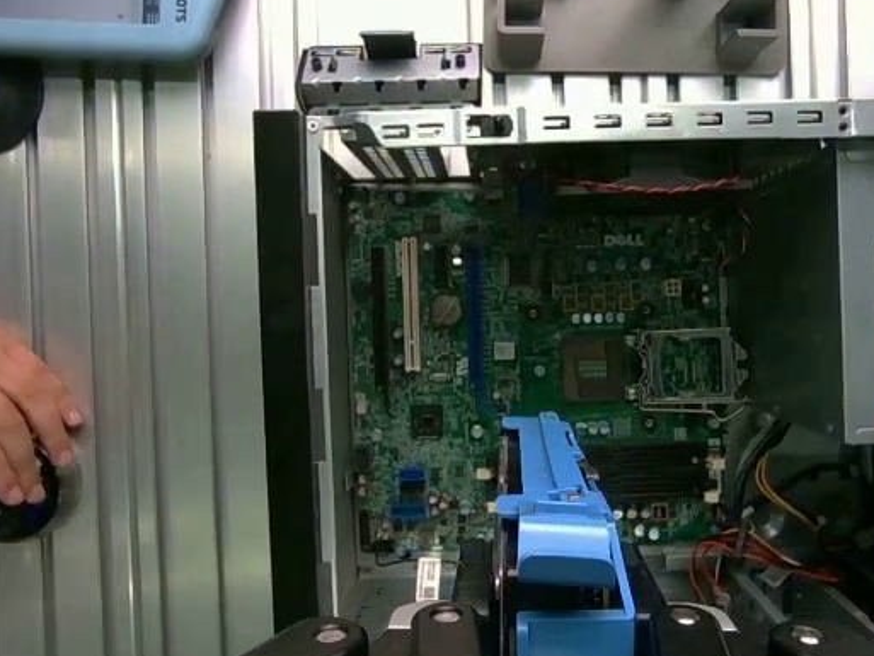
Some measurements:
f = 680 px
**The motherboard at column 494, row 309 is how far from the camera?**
approximately 44.3 cm

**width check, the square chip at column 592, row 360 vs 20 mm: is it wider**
yes

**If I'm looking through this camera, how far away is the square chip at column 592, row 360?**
approximately 44.4 cm

